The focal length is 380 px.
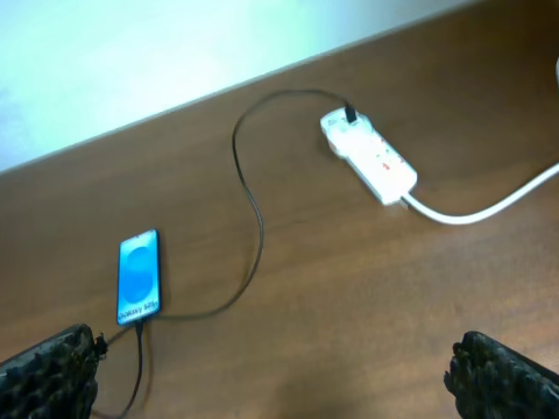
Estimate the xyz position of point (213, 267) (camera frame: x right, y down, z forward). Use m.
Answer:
(-0.103, 0.090, 0.592)

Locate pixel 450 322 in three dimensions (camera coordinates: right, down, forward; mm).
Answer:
(206, 137, 455)

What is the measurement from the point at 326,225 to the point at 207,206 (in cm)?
22.0

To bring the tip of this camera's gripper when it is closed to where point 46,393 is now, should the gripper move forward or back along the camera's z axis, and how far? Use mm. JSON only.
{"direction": "back", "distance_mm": 19}

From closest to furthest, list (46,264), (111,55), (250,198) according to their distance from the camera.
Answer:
(250,198) < (46,264) < (111,55)

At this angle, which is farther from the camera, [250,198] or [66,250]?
[66,250]

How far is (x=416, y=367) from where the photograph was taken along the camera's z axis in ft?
1.438

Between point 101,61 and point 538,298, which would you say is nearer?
point 538,298

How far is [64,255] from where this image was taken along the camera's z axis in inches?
27.63

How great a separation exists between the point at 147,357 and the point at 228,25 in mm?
617

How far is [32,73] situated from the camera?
0.750 metres

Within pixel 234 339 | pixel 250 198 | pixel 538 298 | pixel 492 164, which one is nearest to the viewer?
pixel 538 298

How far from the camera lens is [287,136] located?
2.335 feet

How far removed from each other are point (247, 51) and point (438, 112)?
404 mm

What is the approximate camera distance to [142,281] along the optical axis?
0.601 metres

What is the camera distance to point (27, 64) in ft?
2.407

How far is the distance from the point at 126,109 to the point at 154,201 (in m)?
0.272

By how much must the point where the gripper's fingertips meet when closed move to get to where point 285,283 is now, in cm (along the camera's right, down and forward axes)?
(0.9, 7.1, 44.8)

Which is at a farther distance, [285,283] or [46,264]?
[46,264]

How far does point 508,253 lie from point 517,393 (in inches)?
18.81

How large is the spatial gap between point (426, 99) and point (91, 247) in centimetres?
66.3

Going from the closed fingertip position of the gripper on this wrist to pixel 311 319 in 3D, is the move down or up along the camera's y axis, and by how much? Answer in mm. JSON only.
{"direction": "down", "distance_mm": 112}

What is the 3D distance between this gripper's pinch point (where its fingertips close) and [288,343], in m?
0.423

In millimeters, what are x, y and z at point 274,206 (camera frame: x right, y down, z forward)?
(-9, -5, 627)

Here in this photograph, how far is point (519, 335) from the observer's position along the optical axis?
427 millimetres

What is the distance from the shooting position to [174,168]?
2.470 ft

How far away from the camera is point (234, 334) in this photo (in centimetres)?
52.2
